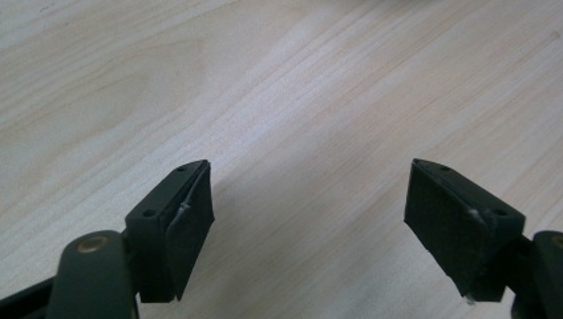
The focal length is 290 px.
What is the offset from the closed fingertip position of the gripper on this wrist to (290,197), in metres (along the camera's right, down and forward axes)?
(-0.006, 0.009, 0.014)

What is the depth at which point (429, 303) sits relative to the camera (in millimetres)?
129

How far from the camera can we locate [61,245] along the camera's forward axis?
0.364 ft

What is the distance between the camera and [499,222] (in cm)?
6.4

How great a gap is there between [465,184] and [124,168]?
0.403 ft

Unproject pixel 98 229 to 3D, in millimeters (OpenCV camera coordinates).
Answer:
(-73, 28, 114)

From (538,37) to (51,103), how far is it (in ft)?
0.822

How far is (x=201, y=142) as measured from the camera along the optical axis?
0.412 feet

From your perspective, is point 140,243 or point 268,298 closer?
point 140,243

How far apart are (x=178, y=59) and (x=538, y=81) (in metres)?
0.191

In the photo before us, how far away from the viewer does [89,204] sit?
115 mm

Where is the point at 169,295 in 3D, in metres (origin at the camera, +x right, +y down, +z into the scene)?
(-0.026, 0.032, 0.067)

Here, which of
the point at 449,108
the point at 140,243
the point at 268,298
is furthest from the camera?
the point at 449,108

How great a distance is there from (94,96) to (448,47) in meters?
0.175

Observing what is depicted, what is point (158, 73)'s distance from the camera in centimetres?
12.8

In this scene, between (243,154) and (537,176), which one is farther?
(537,176)

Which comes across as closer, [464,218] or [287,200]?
[464,218]

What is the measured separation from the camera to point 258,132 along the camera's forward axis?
0.130 metres

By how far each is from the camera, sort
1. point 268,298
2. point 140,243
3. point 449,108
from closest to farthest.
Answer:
point 140,243, point 268,298, point 449,108

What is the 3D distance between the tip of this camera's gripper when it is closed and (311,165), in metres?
0.019

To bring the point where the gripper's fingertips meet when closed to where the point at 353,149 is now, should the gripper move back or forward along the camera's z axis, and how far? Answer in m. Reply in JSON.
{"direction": "forward", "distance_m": 0.022}

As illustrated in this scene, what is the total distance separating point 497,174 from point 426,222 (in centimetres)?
8.8

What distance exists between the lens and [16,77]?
11.8 cm

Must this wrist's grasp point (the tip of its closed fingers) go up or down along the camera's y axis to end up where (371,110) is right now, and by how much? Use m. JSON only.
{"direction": "up", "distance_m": 0.031}

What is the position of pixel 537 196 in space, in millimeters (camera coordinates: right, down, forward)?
(131, 19, 147)

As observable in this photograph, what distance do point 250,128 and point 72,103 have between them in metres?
0.075

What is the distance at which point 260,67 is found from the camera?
0.135 meters
